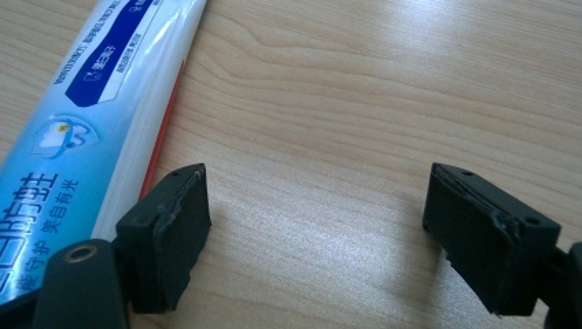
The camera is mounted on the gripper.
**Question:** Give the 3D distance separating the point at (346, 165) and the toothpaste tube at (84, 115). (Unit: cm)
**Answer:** Roughly 9.0 cm in a straight line.

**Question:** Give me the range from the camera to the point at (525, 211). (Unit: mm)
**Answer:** 62 mm or so.

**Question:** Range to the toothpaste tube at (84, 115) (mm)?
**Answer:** Somewhere near 89 mm.

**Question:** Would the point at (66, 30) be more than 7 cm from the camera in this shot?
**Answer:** Yep.

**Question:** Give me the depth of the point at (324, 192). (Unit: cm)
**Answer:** Close to 11.2 cm.

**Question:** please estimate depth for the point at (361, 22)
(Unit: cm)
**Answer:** Roughly 15.9 cm.

